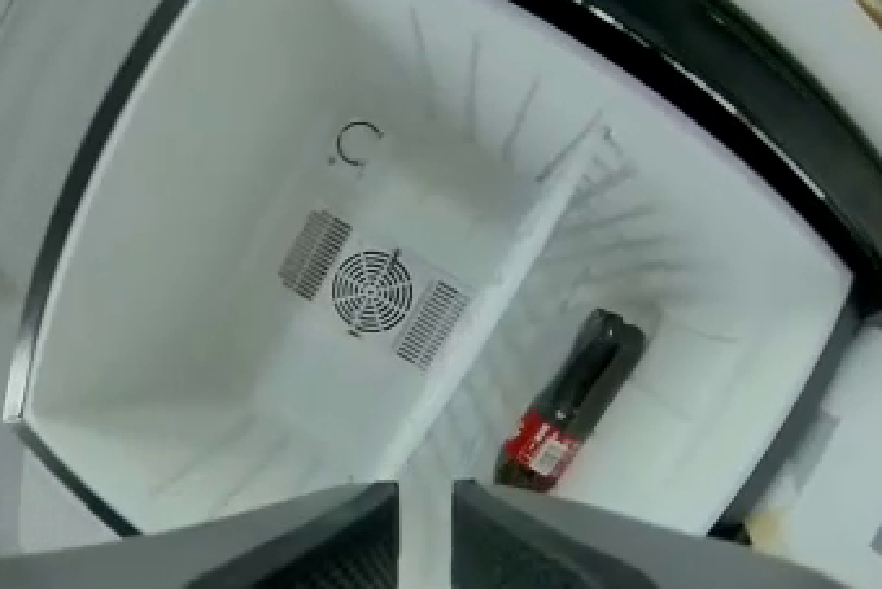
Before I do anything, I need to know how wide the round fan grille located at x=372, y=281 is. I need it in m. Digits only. 0.077
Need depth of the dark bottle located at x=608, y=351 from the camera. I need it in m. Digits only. 0.331
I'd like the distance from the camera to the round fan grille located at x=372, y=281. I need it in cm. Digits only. 37.8
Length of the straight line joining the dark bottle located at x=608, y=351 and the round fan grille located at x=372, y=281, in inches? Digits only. 9.0
